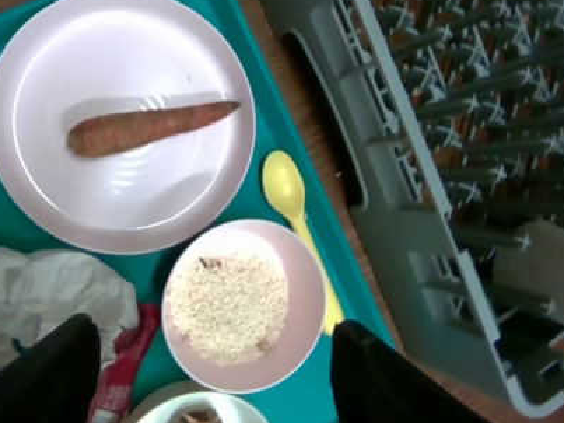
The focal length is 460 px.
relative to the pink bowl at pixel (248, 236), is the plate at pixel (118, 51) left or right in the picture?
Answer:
Left.
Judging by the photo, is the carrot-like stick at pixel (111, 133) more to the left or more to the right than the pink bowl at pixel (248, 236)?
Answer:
Left.
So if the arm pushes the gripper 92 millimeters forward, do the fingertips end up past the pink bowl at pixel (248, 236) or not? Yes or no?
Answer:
No.
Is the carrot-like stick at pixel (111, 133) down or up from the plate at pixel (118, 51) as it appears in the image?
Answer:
Down.
